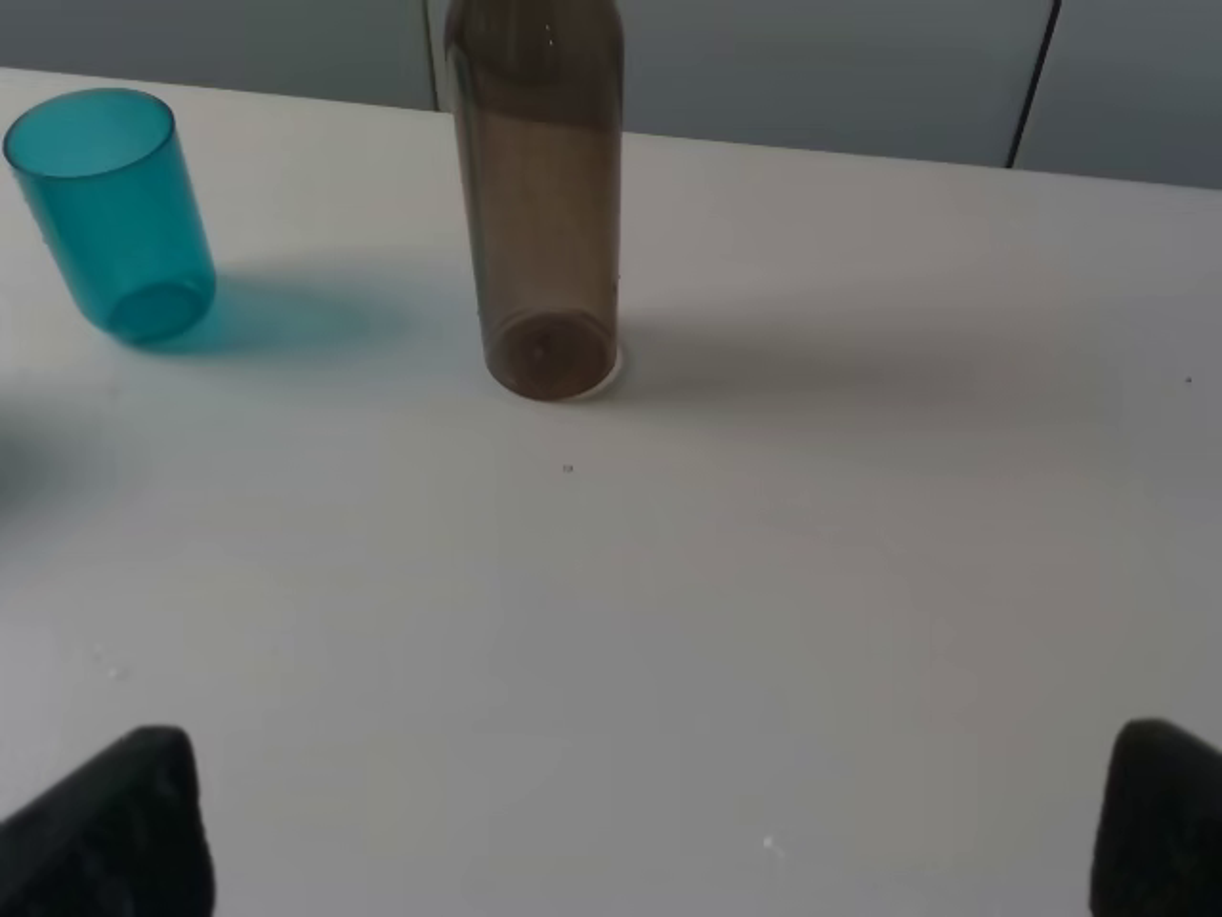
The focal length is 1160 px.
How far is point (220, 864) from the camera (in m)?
0.367
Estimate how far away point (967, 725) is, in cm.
40.5
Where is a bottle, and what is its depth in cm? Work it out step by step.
Position in the image: (541, 211)
Endpoints: (464, 200), (619, 200)
Apparent size = 619 - 464 = 155 px
Actual size ≈ 5.9 cm
Distance from the camera = focal length · actual size / apparent size = 1160 · 5.9 / 155 = 44.2 cm
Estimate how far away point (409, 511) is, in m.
0.463
